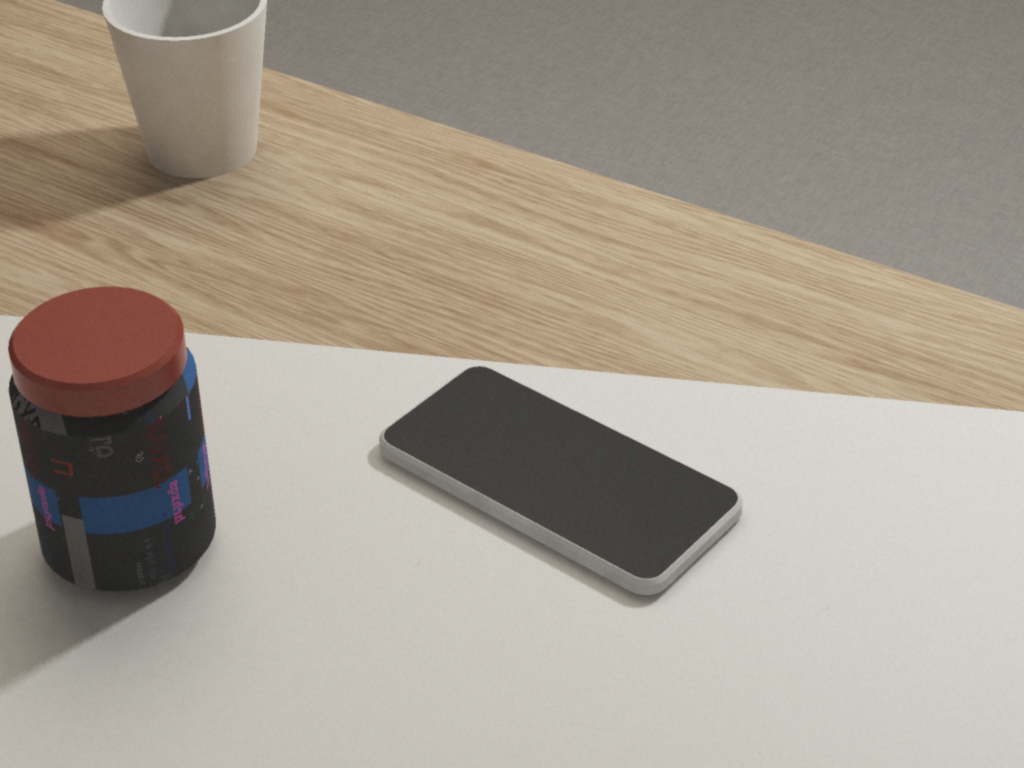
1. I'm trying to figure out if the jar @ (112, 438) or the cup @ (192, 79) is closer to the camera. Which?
the jar
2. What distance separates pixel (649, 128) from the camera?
roughly 255.5 cm
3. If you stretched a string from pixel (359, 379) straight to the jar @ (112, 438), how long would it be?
roughly 17.2 cm
